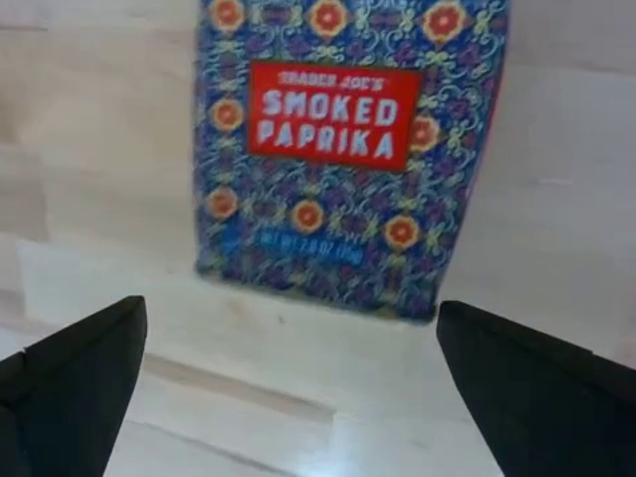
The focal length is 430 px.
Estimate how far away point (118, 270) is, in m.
0.19
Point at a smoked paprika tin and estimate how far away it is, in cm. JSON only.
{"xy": [348, 84], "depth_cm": 9.4}
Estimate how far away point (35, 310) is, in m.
0.21
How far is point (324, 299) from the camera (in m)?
0.11
